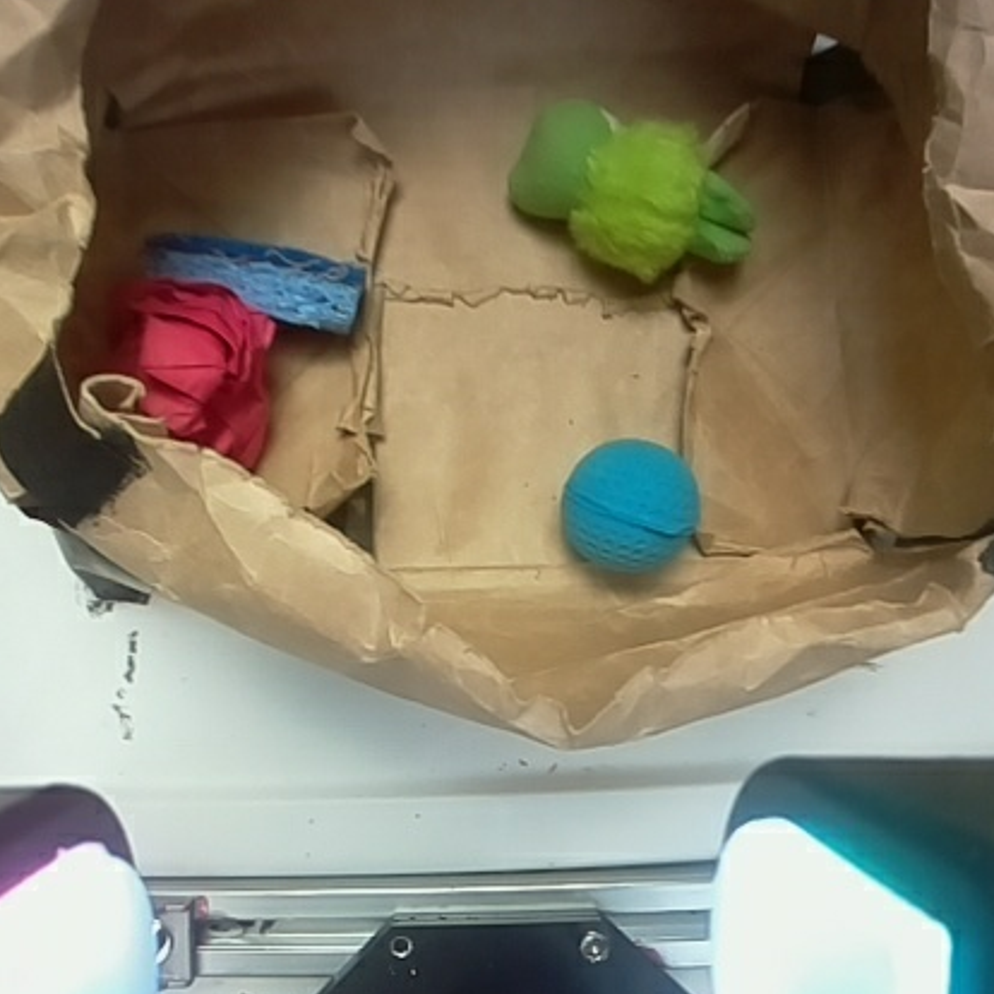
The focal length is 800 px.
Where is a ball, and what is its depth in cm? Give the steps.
Position in the image: (632, 500)
Edges: (563, 507), (699, 507)
Apparent size = 699 - 563 = 136 px
Physical size ~ 3.9 cm
Distance from the camera = focal length * physical size / apparent size = 800 * 3.9 / 136 = 22.9 cm
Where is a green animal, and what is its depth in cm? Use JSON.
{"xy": [637, 188], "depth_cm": 22.4}
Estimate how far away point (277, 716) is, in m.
0.26
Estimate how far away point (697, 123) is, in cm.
26.0
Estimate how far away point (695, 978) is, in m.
0.25
